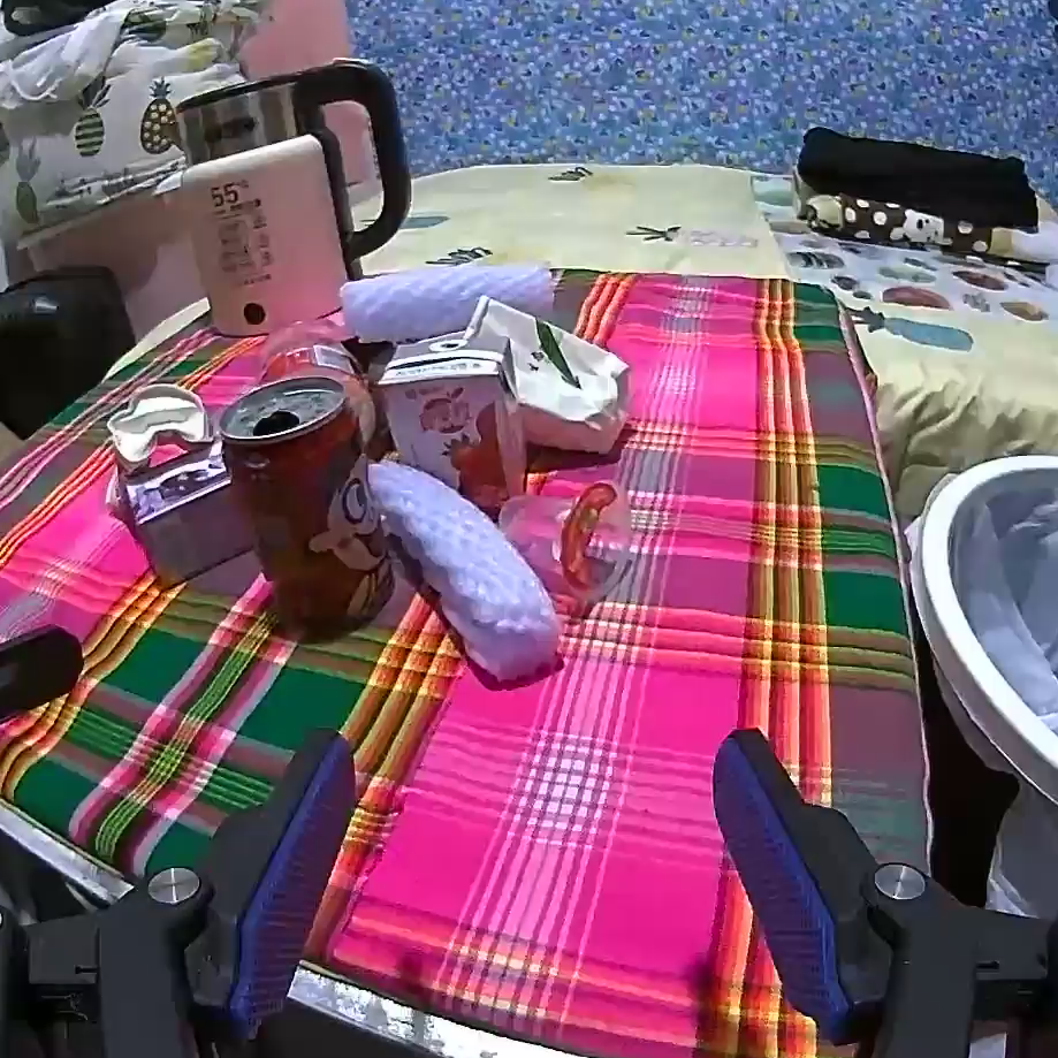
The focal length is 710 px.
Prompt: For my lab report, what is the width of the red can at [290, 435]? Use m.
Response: 0.044 m

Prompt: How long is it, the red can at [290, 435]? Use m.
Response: 0.099 m

